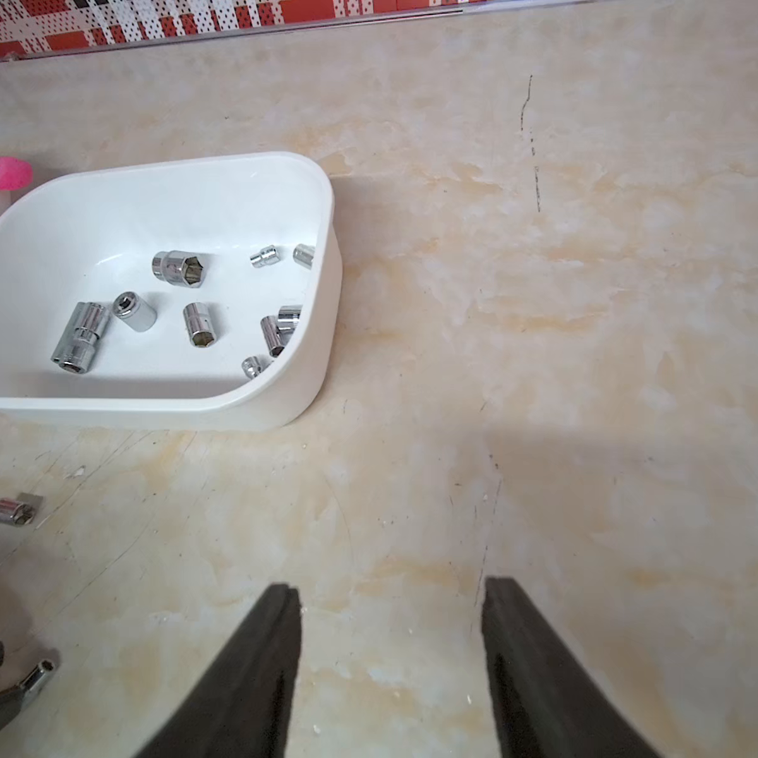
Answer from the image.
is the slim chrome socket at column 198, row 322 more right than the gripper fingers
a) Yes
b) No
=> b
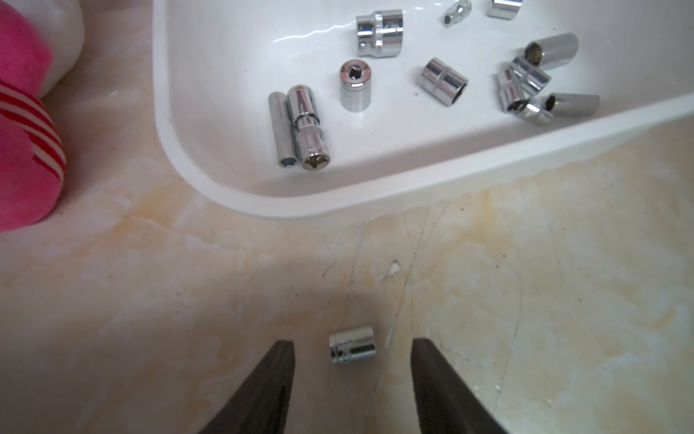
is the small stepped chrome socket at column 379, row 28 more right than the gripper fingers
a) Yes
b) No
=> a
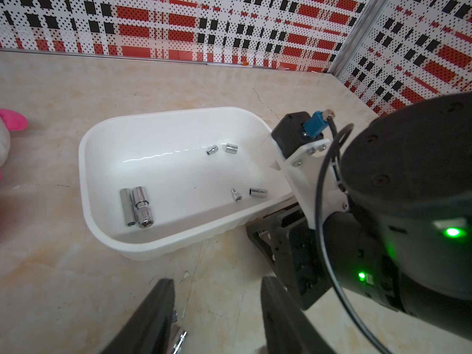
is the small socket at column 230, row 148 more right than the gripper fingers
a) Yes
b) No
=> a
